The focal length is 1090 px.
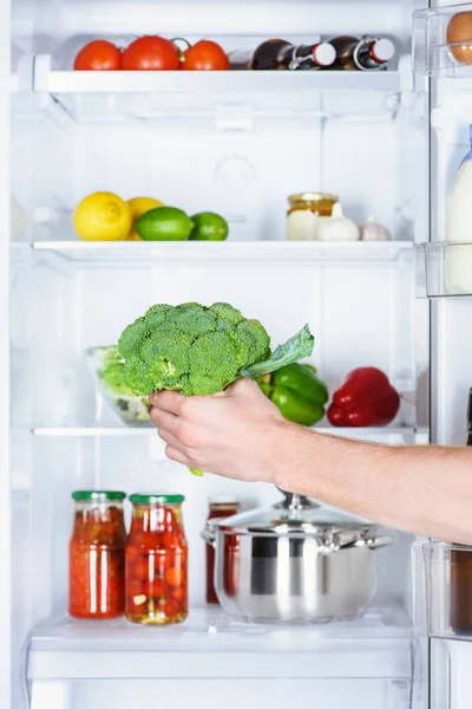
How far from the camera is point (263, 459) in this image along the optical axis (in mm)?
1263

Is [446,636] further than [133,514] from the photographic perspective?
No

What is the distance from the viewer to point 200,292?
241 centimetres

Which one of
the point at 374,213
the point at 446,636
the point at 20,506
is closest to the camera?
the point at 446,636

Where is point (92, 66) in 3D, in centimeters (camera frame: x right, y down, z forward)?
(-28, -56, 213)

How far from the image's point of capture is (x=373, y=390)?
218cm

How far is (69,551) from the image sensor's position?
7.32 ft

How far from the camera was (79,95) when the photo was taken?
2.15 meters

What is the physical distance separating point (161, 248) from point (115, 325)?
33 centimetres

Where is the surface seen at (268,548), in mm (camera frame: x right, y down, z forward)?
(58, 348, 1960)

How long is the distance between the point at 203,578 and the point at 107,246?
77 centimetres

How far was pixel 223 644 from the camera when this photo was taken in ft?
6.58

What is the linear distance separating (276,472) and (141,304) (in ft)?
3.98

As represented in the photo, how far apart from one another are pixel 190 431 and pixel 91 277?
1.23m

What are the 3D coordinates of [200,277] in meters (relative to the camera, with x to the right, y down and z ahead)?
(-0.08, -0.17, 2.42)

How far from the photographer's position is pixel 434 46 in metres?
1.54

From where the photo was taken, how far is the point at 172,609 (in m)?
2.11

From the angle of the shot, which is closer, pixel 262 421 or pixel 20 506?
pixel 262 421

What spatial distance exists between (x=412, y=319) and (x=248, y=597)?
0.69 metres

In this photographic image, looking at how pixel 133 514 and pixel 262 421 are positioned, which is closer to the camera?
pixel 262 421

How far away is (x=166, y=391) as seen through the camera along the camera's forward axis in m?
1.29

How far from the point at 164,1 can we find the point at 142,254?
0.53 meters

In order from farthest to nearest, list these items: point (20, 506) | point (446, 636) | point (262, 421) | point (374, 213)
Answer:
point (374, 213), point (20, 506), point (446, 636), point (262, 421)
